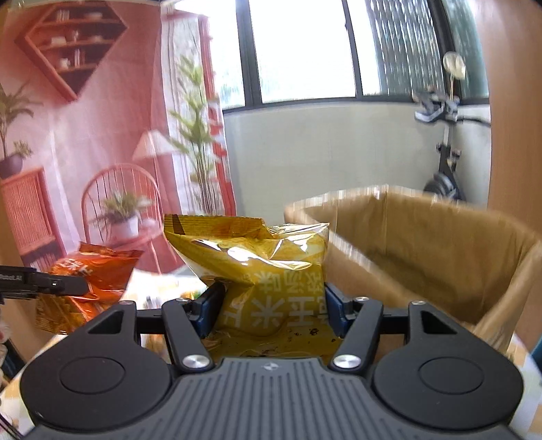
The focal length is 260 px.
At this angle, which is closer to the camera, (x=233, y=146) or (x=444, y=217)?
(x=444, y=217)

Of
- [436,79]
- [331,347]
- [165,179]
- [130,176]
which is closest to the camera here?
[331,347]

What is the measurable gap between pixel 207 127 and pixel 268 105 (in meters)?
0.522

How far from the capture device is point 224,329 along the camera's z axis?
0.363 feet

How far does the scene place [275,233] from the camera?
0.479 ft

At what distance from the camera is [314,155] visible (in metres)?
1.566

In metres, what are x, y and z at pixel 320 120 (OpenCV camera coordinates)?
(0.304, -0.611, 1.487)

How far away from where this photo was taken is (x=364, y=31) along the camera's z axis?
1362mm

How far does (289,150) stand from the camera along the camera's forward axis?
158.5 centimetres

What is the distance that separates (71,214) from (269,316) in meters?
1.069

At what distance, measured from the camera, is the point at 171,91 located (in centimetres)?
111.2

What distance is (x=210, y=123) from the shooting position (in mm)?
1339

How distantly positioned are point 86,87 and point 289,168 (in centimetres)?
125.6

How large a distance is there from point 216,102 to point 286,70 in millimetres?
583

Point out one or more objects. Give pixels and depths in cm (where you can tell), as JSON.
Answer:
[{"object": "orange bag", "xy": [90, 282]}, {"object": "yellow snack bag", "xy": [259, 268], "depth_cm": 11.8}, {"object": "open cardboard box", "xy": [428, 251], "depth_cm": 32.5}, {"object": "pink printed backdrop", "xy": [83, 134], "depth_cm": 80.9}]

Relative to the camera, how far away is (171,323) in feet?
0.244

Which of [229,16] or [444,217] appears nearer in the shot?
[444,217]

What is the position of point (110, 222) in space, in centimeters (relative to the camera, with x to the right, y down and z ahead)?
(-69.4, 0.8, 96.3)
